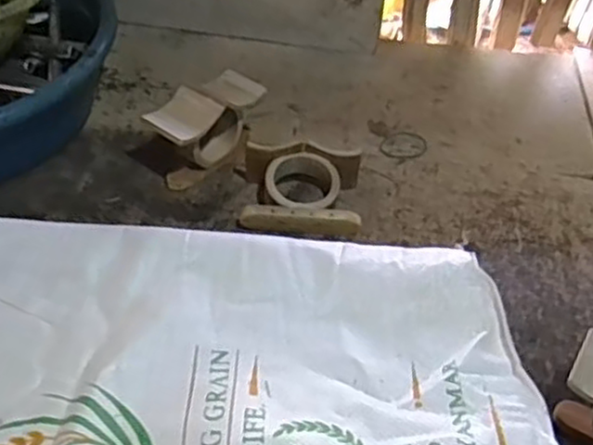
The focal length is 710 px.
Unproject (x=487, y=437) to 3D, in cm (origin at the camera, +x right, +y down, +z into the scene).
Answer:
(12.9, 14.5, 47.1)

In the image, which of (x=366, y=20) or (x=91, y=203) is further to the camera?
(x=366, y=20)

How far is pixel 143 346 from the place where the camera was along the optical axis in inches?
21.01

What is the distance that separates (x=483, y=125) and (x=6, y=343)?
20.19 inches

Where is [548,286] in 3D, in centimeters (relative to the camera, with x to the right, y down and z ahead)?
(21.8, 5.6, 59.3)

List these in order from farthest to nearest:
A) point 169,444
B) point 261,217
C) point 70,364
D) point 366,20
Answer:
point 366,20 → point 261,217 → point 70,364 → point 169,444

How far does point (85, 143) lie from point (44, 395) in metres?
0.30

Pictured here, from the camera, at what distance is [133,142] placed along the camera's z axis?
71.9 centimetres

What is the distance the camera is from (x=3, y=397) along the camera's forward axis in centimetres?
50.6

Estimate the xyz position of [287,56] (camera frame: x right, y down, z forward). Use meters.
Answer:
(-0.010, -0.200, 0.851)

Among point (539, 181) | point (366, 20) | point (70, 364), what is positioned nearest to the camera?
point (70, 364)

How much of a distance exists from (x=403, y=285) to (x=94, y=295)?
24.1 cm

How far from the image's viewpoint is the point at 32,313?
560 mm

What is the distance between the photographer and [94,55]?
662 mm

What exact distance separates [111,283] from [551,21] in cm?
64.1

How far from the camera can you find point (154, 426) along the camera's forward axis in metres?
0.48

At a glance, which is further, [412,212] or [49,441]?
[412,212]

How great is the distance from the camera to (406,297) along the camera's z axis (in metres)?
0.55

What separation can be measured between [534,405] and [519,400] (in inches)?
0.45

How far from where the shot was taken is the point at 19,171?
683mm

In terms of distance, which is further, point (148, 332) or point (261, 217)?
point (261, 217)

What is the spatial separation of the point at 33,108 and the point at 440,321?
1.239ft

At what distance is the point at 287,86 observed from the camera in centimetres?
80.3
